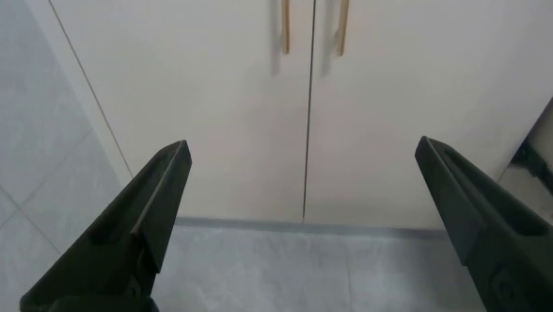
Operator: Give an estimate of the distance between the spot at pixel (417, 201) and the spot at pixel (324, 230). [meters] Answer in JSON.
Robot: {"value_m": 0.265}
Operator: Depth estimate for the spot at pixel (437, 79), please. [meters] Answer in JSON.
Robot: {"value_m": 0.496}
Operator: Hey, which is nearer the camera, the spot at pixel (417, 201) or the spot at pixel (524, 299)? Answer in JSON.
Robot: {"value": "spot at pixel (524, 299)"}
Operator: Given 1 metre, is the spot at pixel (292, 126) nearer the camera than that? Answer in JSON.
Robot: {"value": true}
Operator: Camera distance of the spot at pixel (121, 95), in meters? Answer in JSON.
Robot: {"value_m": 0.573}
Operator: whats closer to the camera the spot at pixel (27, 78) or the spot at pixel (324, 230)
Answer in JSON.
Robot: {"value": "spot at pixel (27, 78)"}
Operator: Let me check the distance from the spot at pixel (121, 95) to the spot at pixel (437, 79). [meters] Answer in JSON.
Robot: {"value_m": 0.564}
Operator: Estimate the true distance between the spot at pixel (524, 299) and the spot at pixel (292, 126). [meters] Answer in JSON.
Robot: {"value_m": 0.525}
